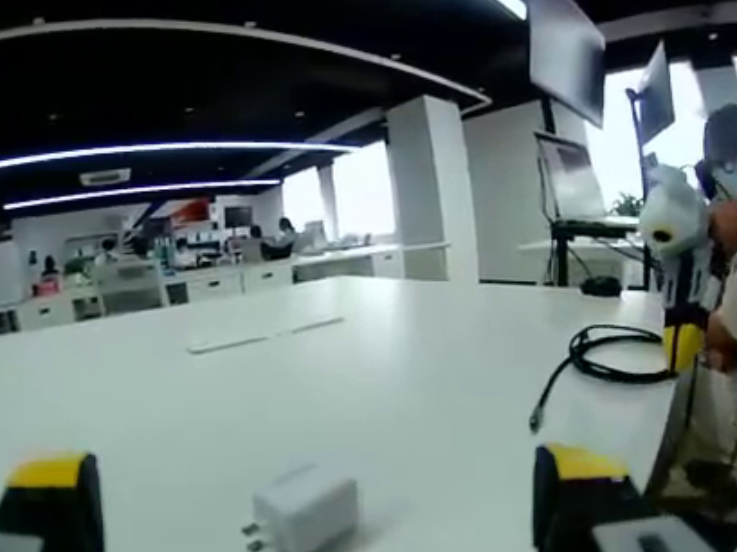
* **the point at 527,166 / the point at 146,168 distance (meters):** 5.8
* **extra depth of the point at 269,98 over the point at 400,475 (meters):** 3.9
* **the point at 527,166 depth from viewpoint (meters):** 4.9
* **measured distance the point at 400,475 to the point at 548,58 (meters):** 0.9
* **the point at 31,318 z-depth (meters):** 1.6
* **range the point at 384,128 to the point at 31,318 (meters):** 5.3
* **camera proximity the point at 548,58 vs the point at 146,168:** point at 548,58
